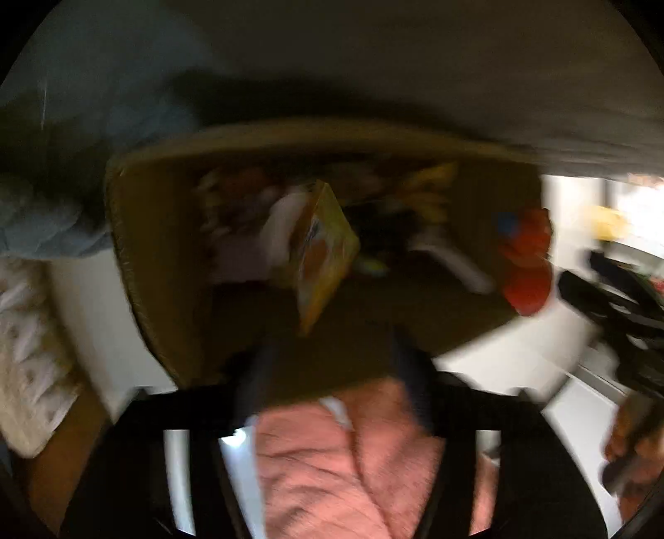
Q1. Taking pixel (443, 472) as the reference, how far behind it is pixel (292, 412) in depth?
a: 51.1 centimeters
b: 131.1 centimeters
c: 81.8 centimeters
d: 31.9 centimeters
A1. d: 31.9 centimeters

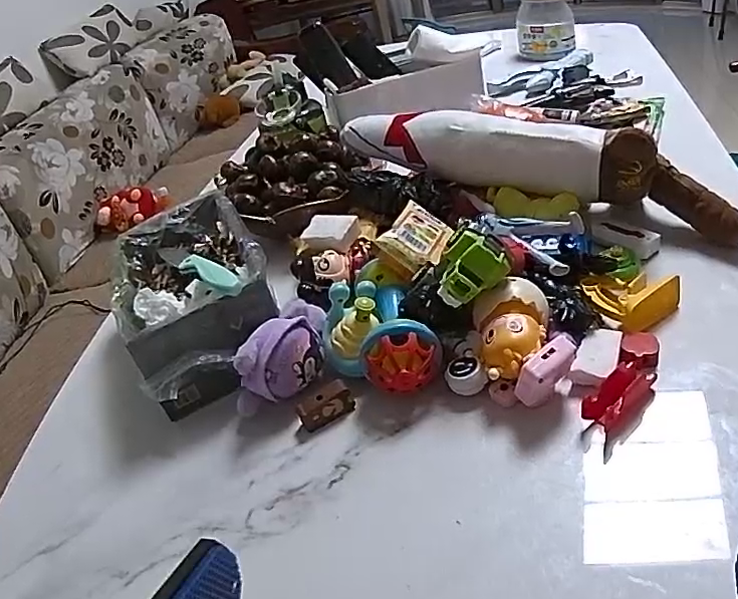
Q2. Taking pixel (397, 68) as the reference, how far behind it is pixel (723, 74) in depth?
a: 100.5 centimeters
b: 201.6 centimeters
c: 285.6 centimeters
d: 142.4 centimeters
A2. b: 201.6 centimeters

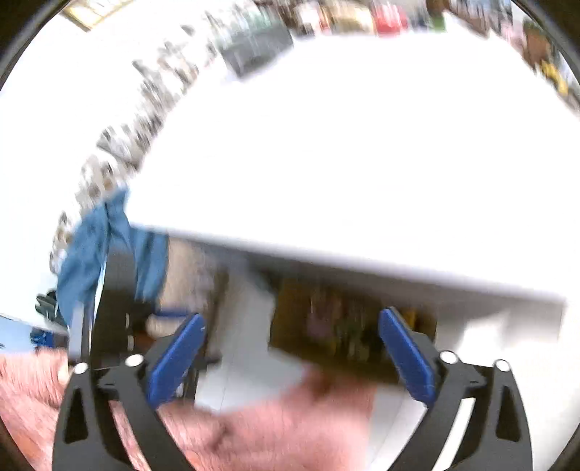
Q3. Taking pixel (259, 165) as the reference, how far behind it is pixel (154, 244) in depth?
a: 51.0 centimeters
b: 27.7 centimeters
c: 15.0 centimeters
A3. a: 51.0 centimeters

